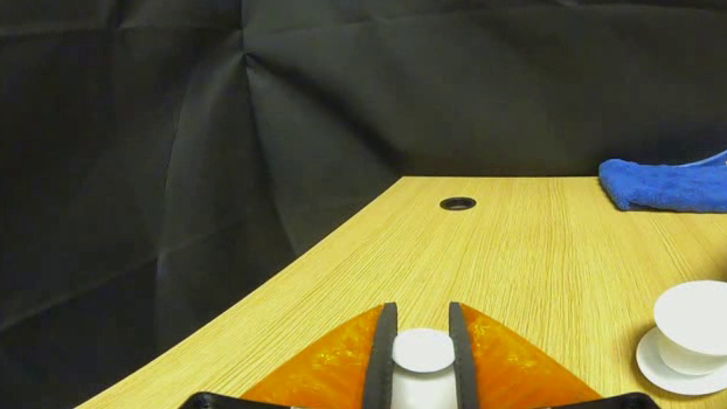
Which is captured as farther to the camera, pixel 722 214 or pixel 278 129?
pixel 278 129

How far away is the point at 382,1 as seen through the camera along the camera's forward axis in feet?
1.900

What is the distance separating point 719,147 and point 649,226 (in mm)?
290

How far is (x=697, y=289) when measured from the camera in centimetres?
17.6

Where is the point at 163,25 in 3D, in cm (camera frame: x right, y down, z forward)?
(-34.1, -30.9, 48.0)

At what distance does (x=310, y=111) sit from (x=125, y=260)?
0.462 meters

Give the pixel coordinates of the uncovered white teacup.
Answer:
(711, 323)

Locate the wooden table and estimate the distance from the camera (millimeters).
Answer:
(509, 255), 405 millimeters

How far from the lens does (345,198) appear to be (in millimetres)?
782

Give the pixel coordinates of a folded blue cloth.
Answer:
[701, 185]

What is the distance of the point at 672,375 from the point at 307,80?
2.396ft

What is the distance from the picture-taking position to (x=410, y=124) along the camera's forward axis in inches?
27.04

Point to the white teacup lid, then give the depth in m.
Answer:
(423,395), 0.101 m

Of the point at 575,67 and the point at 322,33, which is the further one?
the point at 322,33

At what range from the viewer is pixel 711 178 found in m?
0.397

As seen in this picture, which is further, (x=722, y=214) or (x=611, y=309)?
(x=722, y=214)

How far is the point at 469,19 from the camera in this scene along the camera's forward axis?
540 millimetres

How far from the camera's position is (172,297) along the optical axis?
21.98 inches

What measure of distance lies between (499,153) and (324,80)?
371 mm

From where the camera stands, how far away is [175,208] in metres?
0.568

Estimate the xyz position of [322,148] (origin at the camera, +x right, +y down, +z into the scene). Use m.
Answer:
(-0.085, -0.124, 0.740)
